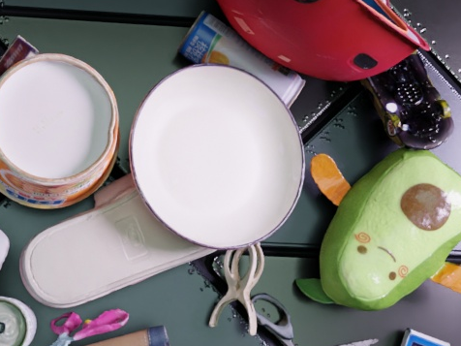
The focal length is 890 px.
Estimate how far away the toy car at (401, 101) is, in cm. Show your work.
Edges: (391, 67), (435, 148)
Actual size: about 9.9 cm
Apparent size = sqrt((435 - 391)^2 + (148 - 67)^2) = 92 px
Distance = focal length * actual size / apparent size = 890 * 9.9 / 92 = 95.8 cm
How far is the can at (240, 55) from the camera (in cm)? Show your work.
Edges: (189, 30), (294, 101)
Actual size: about 13.7 cm
Apparent size = sqrt((294 - 189)^2 + (101 - 30)^2) = 127 px
Distance = focal length * actual size / apparent size = 890 * 13.7 / 127 = 96.0 cm
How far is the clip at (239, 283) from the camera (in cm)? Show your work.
Edges: (263, 252), (247, 332)
Actual size: about 8.7 cm
Apparent size = sqrt((263 - 247)^2 + (332 - 252)^2) = 82 px
Distance = focal length * actual size / apparent size = 890 * 8.7 / 82 = 94.4 cm
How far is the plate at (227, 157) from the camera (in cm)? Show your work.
Edges: (216, 65), (216, 250)
Actual size: about 18.9 cm
Apparent size = 250 - 65 = 185 px
Distance = focal length * actual size / apparent size = 890 * 18.9 / 185 = 90.9 cm
